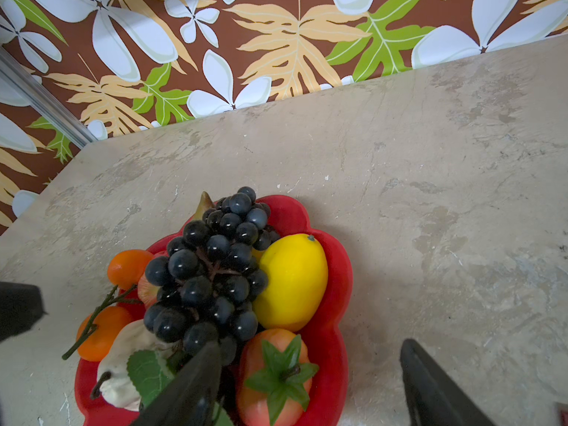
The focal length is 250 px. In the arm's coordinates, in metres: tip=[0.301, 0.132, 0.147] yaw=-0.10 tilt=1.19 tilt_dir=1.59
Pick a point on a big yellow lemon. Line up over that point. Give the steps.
Big yellow lemon: pixel (292, 262)
Where the gripper would land: (345, 389)
Error right in the picture ≈ -0.031 m
Error up in the picture ≈ 0.078 m
Picture right, in the arm's axes = (cos(yaw), sin(yaw)) = (cos(-0.10), sin(-0.10)) = (0.995, -0.100)
Picture up, in the arm's axes = (-sin(yaw), cos(yaw)) = (0.100, 0.995)
Move = error right · picture right + error up · picture up = -0.031 · (0.995, -0.100) + 0.078 · (0.100, 0.995) = (-0.023, 0.081) m
Goal = tip + move = (0.301, 0.132) + (-0.023, 0.081) = (0.278, 0.213) m
Length of the move = √((-0.023)² + 0.081²) = 0.084 m
Lined up before the move (within 0.02 m)? 0.084 ≥ 0.02, so no
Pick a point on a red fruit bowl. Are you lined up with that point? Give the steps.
Red fruit bowl: pixel (107, 420)
Where the gripper would land: (345, 389)
Error right in the picture ≈ -0.197 m
Error up in the picture ≈ -0.011 m
Picture right, in the arm's axes = (cos(yaw), sin(yaw)) = (cos(-0.10), sin(-0.10)) = (0.995, -0.100)
Picture up, in the arm's axes = (-sin(yaw), cos(yaw)) = (0.100, 0.995)
Move = error right · picture right + error up · picture up = -0.197 · (0.995, -0.100) + (-0.011) · (0.100, 0.995) = (-0.197, 0.009) m
Goal = tip + move = (0.301, 0.132) + (-0.197, 0.009) = (0.104, 0.141) m
Length of the move = √((-0.197)² + 0.009²) = 0.197 m
Lined up (within 0.02 m)? 0.197 ≥ 0.02, so no
